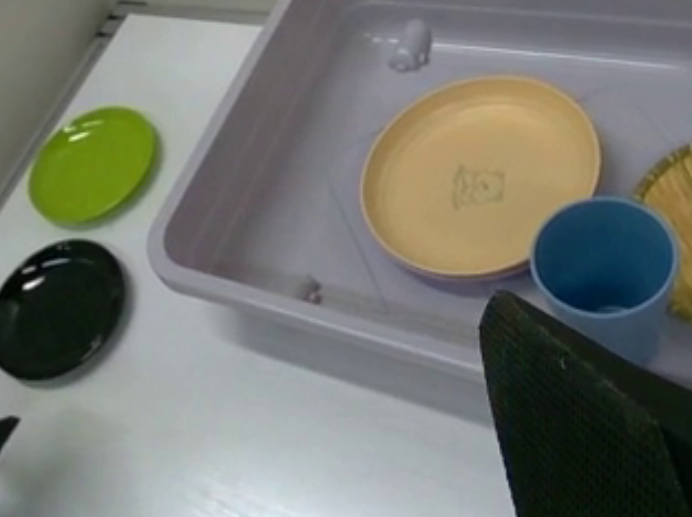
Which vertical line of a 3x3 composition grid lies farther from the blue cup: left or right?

left

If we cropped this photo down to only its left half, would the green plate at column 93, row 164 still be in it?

yes

